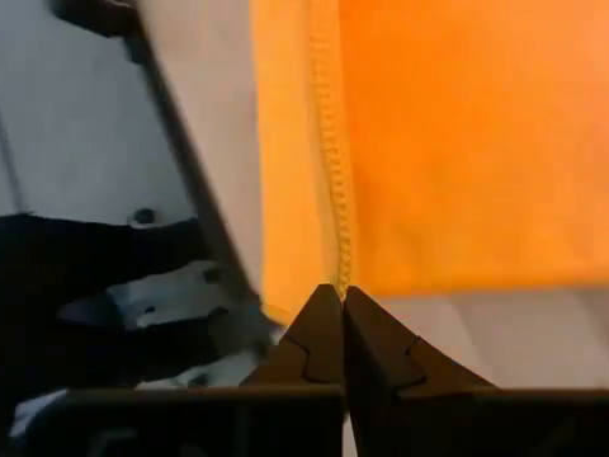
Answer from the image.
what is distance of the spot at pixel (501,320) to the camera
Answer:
172 mm.
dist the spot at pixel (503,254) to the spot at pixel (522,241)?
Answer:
9 mm.
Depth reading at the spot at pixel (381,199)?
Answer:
195 mm.
